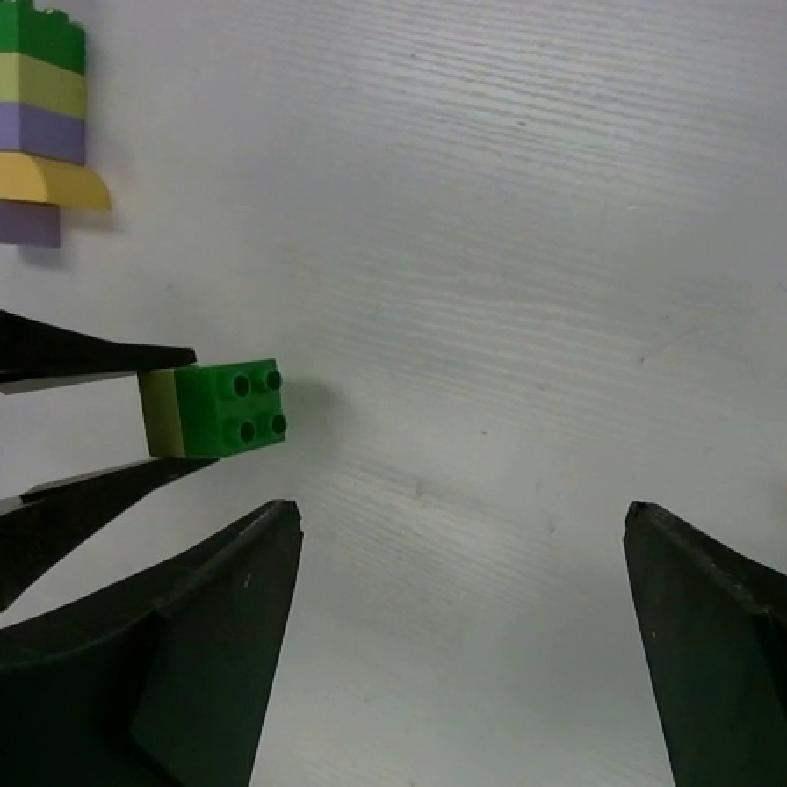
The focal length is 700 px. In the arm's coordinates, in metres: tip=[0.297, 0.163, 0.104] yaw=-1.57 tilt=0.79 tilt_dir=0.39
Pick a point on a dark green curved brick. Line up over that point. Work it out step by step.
Dark green curved brick: at (46, 44)
Where the gripper would land: (569, 440)
Error right in the picture ≈ -0.217 m
Error up in the picture ≈ 0.157 m
Picture right, in the arm's axes = (cos(yaw), sin(yaw)) = (cos(-1.57), sin(-1.57)) = (0.001, -1.000)
Picture up, in the arm's axes = (-sin(yaw), cos(yaw)) = (1.000, 0.001)
Move = error right × picture right + error up × picture up = -0.217 × (0.001, -1.000) + 0.157 × (1.000, 0.001) = (0.157, 0.217) m
Goal = tip + move = (0.297, 0.163) + (0.157, 0.217) = (0.454, 0.380) m
Length of the move = √(0.157² + 0.217²) = 0.268 m
Lined up before moving (within 0.02 m)? 0.268 ≥ 0.02, so no
